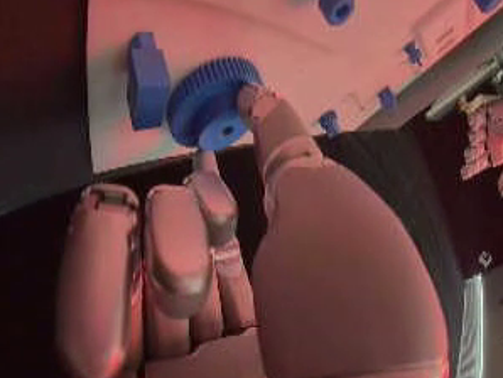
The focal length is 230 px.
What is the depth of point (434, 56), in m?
0.218
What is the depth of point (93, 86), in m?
0.079
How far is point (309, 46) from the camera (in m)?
0.128
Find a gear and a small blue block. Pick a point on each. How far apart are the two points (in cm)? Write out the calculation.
Gear: pixel (213, 103), depth ≈ 11.6 cm
Small blue block: pixel (146, 80), depth ≈ 7.2 cm
Offset across the image ≈ 1.8 cm
Depth offset = 11.6 − 7.2 = 4.4 cm
Straight-line distance = √(offset across the image² + depth offset²) = √(1.8² + 4.4²) = 4.8 cm
